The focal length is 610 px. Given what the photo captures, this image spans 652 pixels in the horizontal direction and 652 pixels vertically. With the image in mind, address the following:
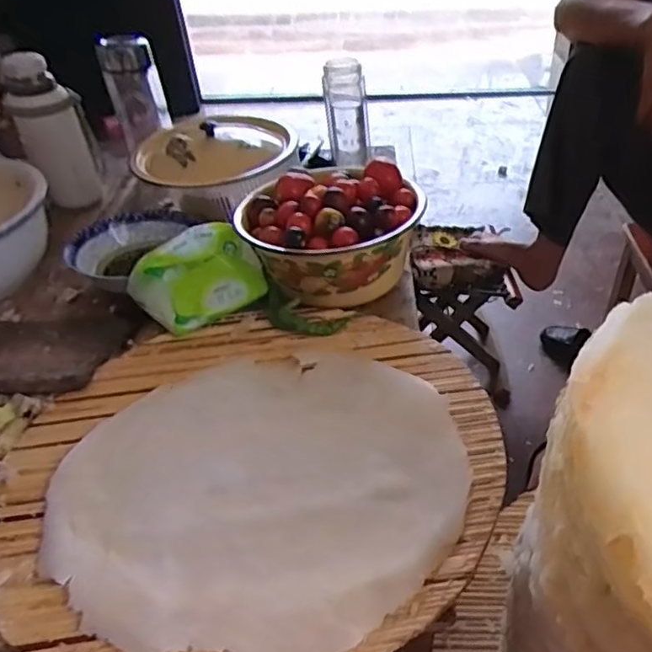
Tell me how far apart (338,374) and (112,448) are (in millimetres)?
226

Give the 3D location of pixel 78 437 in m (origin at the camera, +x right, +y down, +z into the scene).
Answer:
(-0.241, 0.115, 0.636)

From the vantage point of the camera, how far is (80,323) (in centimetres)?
84.7

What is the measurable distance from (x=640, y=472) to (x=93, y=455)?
47.8 cm

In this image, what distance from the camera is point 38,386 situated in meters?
0.704

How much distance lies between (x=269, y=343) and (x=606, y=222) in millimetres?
1575

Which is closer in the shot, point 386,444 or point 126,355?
point 386,444

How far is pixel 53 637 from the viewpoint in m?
0.452

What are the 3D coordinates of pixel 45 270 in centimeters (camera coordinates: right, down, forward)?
(-40.5, -7.3, 98.7)

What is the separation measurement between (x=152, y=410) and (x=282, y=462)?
6.24 inches

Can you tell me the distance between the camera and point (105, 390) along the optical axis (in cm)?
69.3

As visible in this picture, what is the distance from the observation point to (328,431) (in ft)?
1.874

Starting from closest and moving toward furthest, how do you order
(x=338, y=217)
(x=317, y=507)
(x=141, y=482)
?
(x=317, y=507) → (x=141, y=482) → (x=338, y=217)

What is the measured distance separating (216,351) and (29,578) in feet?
1.013

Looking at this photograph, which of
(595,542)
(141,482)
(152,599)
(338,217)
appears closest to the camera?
(595,542)

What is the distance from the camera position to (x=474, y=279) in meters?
1.261

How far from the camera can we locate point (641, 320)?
0.436 m

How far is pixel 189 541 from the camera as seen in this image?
1.658 ft

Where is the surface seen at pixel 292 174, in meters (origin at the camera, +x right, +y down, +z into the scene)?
(-0.037, -0.191, 0.839)

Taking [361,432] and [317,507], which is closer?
[317,507]

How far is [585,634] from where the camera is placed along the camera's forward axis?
0.359m

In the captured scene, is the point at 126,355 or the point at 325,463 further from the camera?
the point at 126,355

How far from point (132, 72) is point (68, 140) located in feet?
0.516
